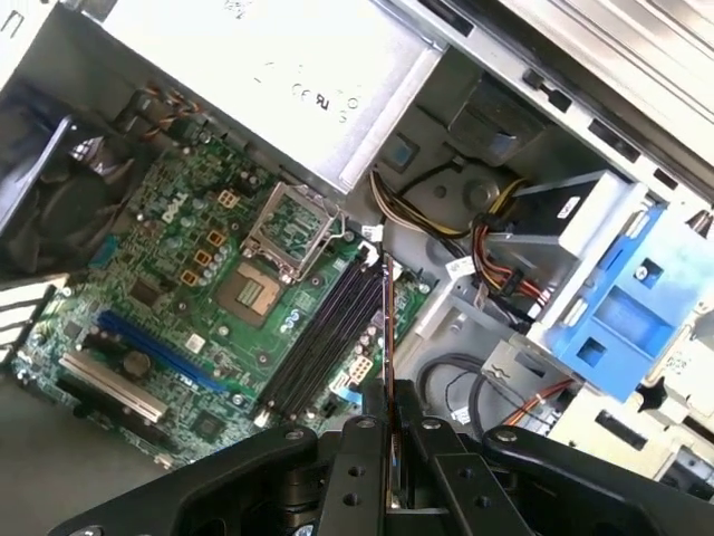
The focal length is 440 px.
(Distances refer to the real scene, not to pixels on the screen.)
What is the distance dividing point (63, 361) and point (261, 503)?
30.4 centimetres

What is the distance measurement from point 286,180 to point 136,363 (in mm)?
184

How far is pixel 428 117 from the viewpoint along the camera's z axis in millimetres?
345

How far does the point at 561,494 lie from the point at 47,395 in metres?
0.388

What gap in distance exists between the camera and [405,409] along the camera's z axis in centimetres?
13.7

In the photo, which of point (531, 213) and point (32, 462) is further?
point (32, 462)

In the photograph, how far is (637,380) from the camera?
0.200m

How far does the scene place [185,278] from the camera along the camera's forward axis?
0.337 metres

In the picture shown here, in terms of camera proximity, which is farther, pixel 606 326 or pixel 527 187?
pixel 527 187

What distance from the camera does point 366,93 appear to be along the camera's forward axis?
0.641 feet

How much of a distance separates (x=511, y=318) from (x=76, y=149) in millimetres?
306

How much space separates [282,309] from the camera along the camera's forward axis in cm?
34.7

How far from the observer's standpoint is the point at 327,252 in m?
0.339

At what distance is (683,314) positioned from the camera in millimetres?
198

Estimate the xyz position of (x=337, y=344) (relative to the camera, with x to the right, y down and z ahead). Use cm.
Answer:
(-1.6, 5.5, 34.4)

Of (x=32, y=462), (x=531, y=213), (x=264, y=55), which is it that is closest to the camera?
(x=264, y=55)

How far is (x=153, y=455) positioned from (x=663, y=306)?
366mm

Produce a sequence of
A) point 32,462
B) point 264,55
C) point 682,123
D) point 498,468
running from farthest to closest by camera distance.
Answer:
point 682,123, point 32,462, point 264,55, point 498,468

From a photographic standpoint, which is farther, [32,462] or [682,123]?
[682,123]

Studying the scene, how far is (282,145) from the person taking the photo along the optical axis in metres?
0.196

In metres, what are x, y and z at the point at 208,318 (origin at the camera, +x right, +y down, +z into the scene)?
(-0.118, 0.036, 0.345)

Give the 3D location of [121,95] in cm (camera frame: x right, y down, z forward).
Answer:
(-13.9, -10.4, 25.6)

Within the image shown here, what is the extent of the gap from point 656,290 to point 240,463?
7.58 inches
